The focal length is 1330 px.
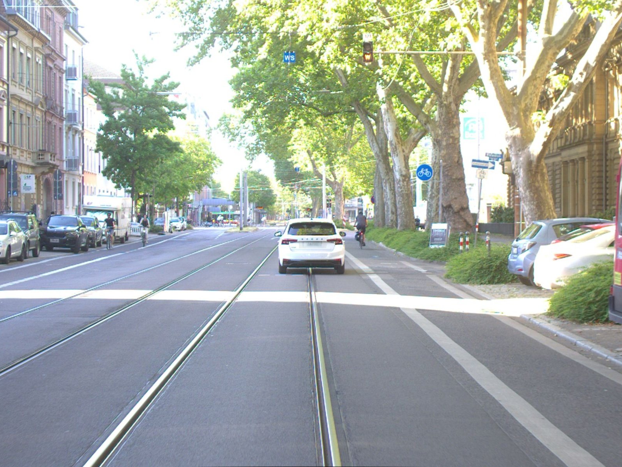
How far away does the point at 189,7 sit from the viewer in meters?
49.5

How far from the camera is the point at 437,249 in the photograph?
4548 cm

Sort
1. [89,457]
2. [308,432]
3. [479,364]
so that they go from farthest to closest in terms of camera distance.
[479,364] → [308,432] → [89,457]

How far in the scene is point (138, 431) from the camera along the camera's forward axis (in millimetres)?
9626

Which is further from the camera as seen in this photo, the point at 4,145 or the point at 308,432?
the point at 4,145

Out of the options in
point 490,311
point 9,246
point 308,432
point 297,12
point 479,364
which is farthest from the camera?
point 297,12

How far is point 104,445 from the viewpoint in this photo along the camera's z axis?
8874mm

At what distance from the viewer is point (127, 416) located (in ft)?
33.4

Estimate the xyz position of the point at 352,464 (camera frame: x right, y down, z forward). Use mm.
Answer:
(258, 1413, 8233)

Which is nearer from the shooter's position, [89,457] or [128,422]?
[89,457]

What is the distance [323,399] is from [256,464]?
9.46 feet

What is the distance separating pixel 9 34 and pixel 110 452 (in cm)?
6830

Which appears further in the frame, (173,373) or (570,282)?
(570,282)

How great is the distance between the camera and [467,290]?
1111 inches

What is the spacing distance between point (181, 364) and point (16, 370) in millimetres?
1657

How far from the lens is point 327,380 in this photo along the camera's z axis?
1265 centimetres

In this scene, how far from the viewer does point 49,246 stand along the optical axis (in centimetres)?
5185

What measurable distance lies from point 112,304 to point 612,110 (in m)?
50.4

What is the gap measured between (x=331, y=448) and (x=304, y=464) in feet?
2.04

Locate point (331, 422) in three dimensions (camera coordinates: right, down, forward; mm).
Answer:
(156, 1412, 10052)

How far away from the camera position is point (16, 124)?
75945 mm

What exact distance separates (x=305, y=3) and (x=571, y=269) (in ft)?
78.5

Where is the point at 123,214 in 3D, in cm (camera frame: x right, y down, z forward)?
(-936, -94, 6635)
